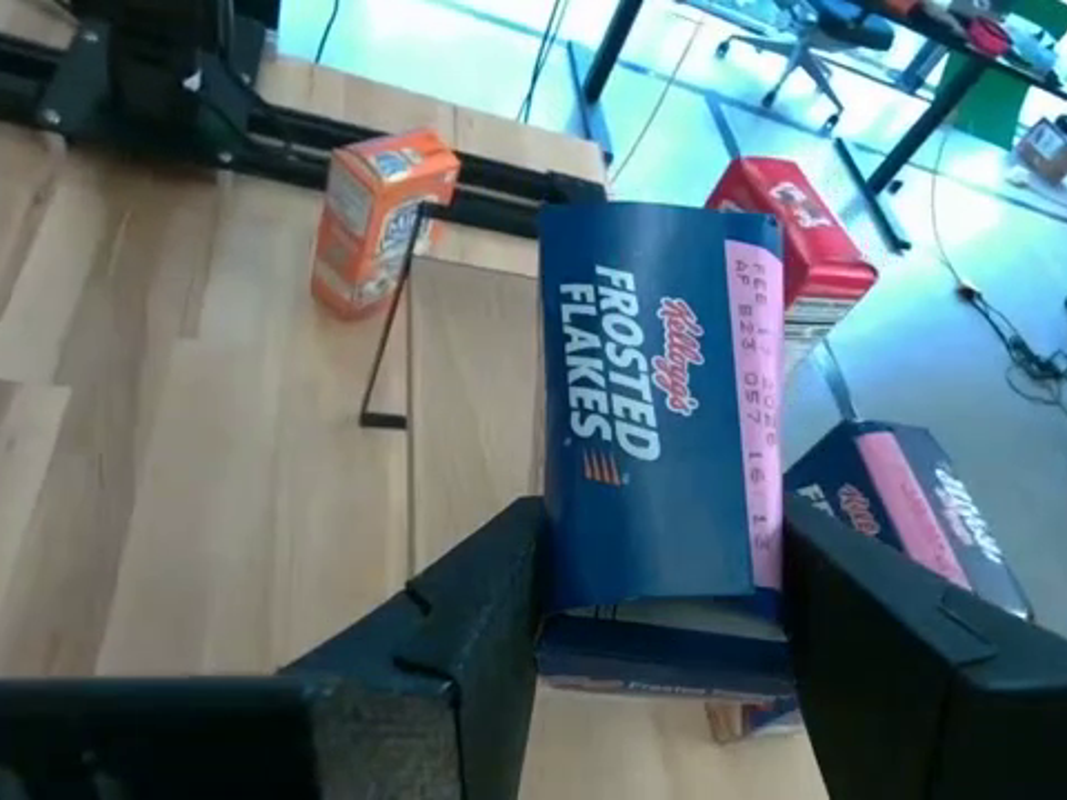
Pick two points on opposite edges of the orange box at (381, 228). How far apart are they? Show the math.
Real span ≈ 13.1 cm
Edges: (365, 314), (401, 133)
Apparent span = √((401 − 365)² + (314 − 133)²) = 185 px
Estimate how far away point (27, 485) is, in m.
0.370
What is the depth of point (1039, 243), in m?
3.624
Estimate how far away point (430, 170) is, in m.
0.462
